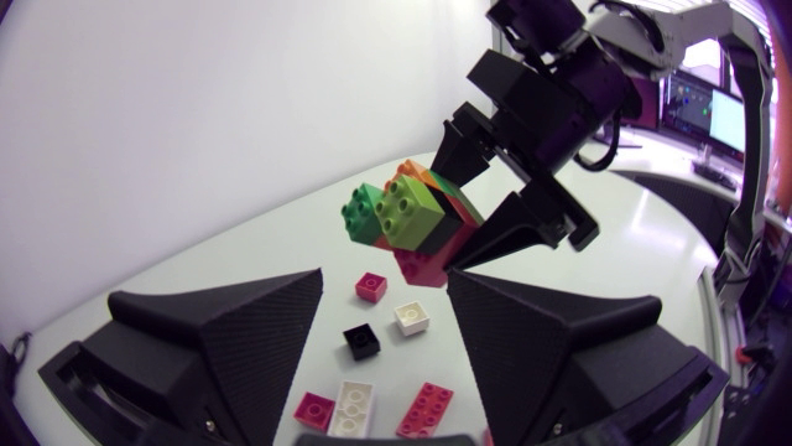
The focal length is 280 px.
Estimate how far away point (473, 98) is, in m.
1.15
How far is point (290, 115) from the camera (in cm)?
61.0
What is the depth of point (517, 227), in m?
0.15
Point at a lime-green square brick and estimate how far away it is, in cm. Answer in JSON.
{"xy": [408, 211], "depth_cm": 15.0}
